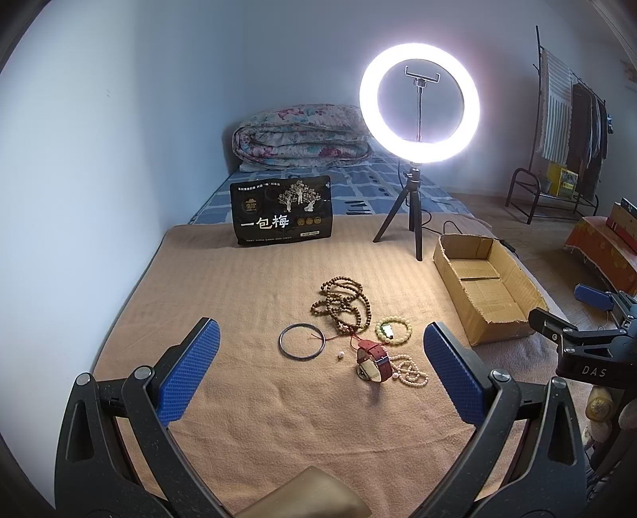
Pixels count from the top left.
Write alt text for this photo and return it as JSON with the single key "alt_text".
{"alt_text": "An open robot gripper with blue pads over a tan-covered bed with beaded jewelry, a watch, a black bag, an open cardboard box and a lit ring light on a tripod."}
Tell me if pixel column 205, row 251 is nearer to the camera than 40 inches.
Yes
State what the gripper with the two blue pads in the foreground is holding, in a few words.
Nothing; its jaws are open.
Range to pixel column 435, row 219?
Approximately 27 inches
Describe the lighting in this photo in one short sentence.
A bright, overexposed ring light shines over the bed, while the far parts of the room are dimmer.
